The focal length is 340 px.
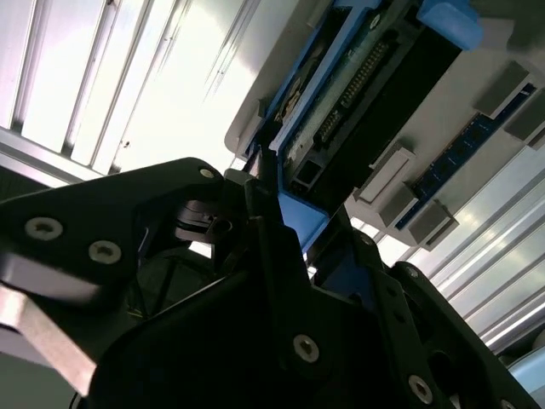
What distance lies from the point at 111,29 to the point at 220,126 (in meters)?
0.100

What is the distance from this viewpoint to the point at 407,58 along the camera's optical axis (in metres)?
0.096

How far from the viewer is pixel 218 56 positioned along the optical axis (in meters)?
0.243

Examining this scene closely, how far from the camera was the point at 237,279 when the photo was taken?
8.2 centimetres

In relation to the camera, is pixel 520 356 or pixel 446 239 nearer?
pixel 446 239

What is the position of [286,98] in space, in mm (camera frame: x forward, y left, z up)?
(196, -9, 60)

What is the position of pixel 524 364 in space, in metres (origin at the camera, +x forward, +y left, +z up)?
(0.368, -0.279, -0.178)

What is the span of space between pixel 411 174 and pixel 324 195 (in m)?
0.191

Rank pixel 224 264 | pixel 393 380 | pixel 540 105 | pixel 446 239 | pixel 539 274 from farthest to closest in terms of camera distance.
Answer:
pixel 539 274 > pixel 446 239 > pixel 540 105 > pixel 224 264 > pixel 393 380

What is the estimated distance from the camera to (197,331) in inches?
2.59

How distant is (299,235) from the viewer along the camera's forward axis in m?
0.123

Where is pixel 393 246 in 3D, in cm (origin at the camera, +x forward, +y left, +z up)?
(33.1, -12.0, -4.3)

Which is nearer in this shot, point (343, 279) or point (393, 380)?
point (393, 380)

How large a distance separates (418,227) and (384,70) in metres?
0.225

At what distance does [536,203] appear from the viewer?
306mm

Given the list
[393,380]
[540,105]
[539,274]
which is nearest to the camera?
[393,380]

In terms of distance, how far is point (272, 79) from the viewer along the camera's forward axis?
0.243 metres

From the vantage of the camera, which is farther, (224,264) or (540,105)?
(540,105)

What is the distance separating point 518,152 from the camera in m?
0.279

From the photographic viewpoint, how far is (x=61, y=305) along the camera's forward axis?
6.2 centimetres

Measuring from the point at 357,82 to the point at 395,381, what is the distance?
0.284ft

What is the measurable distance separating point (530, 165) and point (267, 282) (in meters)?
0.311
